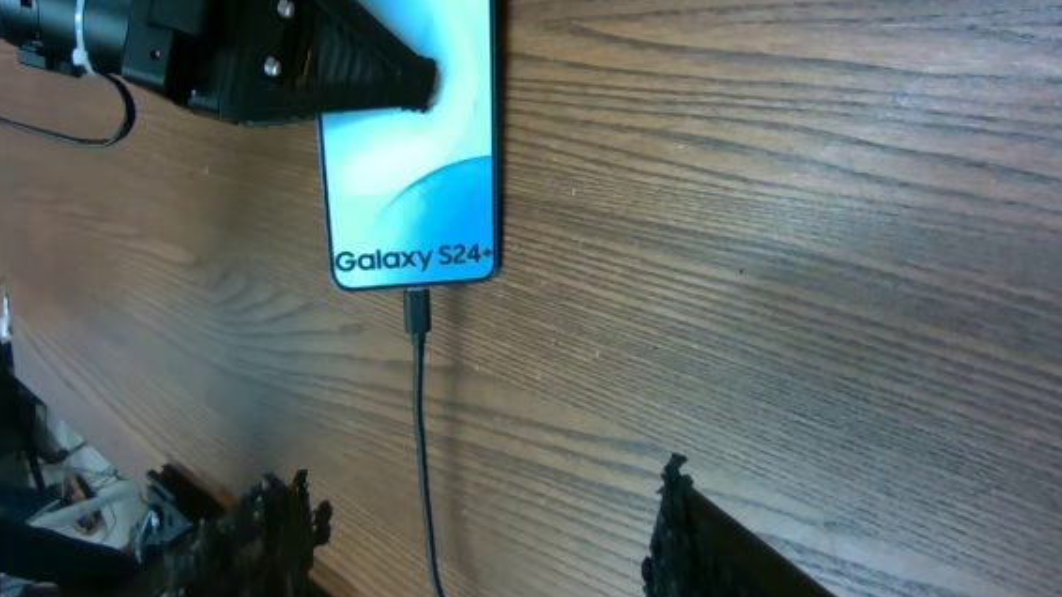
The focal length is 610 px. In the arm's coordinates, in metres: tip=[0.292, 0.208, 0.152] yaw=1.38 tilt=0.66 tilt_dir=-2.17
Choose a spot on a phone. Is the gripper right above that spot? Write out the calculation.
Phone: pixel (408, 160)
Where the gripper would land: (745, 318)
Gap right in the picture ≈ -0.141 m
Gap up in the picture ≈ 0.058 m
Picture right, in the arm's axes = (cos(yaw), sin(yaw)) = (cos(1.38), sin(1.38)) = (0.190, 0.982)
Picture up, in the arm's axes = (-sin(yaw), cos(yaw)) = (-0.982, 0.190)
Move = gap right × picture right + gap up × picture up = -0.141 × (0.190, 0.982) + 0.058 × (-0.982, 0.190) = (-0.084, -0.127) m
Target = tip + move = (0.292, 0.208) + (-0.084, -0.127) = (0.208, 0.081) m
Distance to move = √((-0.084)² + (-0.127)²) = 0.152 m
Lined up (within 0.02 m)? 0.152 ≥ 0.02, so no
